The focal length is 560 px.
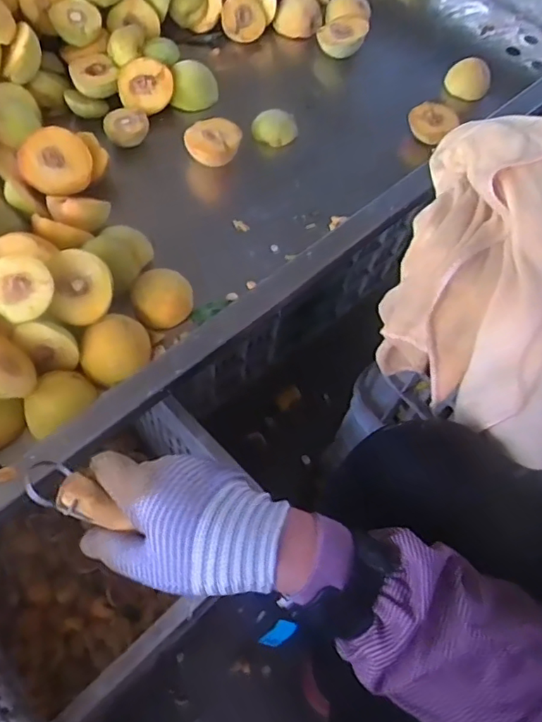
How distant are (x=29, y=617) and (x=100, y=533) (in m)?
0.49

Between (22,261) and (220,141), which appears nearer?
(22,261)

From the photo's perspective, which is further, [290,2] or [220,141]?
[290,2]

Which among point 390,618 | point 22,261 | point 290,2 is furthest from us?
point 290,2

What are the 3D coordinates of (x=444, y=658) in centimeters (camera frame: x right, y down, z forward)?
(9.7, 16.8, 31.8)

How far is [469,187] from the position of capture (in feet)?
1.38

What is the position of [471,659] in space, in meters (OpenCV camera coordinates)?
(0.111, 0.166, 0.314)

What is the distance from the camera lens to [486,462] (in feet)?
1.72

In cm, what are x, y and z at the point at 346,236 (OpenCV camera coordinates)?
(7.1, -11.9, 54.3)

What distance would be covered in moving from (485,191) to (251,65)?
0.52 metres

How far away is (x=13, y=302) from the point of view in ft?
1.49

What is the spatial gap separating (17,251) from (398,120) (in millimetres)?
473

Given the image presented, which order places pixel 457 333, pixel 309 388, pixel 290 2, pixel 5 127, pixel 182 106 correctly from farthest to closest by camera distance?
1. pixel 309 388
2. pixel 290 2
3. pixel 182 106
4. pixel 5 127
5. pixel 457 333

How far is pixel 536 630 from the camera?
32.6 cm

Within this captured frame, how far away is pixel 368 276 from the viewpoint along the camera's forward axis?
986 mm

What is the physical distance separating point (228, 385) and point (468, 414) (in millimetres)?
470

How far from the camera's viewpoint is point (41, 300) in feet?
1.49

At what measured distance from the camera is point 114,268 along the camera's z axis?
21.13 inches

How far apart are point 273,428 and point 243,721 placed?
1.323 ft

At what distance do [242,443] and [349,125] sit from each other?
18.85 inches

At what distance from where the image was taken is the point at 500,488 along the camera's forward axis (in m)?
0.53

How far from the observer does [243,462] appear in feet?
2.83

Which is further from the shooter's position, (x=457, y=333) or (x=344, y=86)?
(x=344, y=86)
